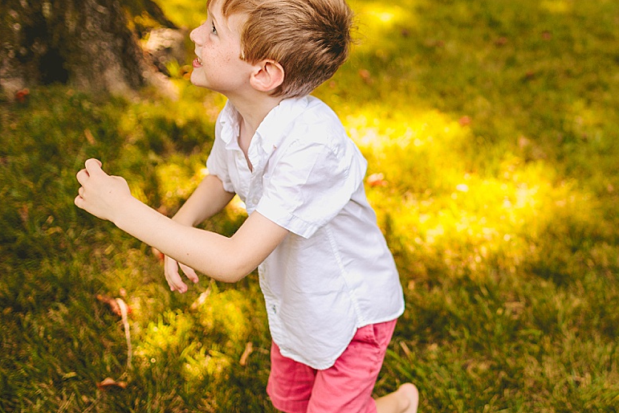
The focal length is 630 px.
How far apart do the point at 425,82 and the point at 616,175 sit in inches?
52.7

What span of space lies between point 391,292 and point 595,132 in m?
2.24

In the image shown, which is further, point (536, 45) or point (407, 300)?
point (536, 45)

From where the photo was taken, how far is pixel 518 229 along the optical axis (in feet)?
9.30

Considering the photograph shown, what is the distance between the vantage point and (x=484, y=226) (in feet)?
9.36

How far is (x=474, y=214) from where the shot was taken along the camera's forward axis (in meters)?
2.92

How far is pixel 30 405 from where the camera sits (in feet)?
7.64

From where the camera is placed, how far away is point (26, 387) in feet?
7.81

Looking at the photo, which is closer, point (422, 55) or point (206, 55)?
point (206, 55)

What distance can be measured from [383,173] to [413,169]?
0.16m

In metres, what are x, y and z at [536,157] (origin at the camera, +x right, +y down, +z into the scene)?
(1.23, -0.26, 3.26)

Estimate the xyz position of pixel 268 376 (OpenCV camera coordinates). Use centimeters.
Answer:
(-13, 61, 240)

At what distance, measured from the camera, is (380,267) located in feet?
5.85

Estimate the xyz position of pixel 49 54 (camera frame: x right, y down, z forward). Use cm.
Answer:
(-137, -82, 355)

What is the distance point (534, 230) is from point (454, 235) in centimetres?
38

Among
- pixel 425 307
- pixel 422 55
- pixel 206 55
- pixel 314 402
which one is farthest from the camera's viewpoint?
pixel 422 55

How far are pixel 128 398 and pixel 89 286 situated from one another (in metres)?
0.55

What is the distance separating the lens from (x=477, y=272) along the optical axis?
2.66 m

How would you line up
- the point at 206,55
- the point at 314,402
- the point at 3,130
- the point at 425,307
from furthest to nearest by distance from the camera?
the point at 3,130
the point at 425,307
the point at 314,402
the point at 206,55

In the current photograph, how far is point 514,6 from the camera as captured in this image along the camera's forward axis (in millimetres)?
4912

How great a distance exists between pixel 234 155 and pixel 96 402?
1.13 meters

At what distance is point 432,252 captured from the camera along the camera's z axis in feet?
9.02

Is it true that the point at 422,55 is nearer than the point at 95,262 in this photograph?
No
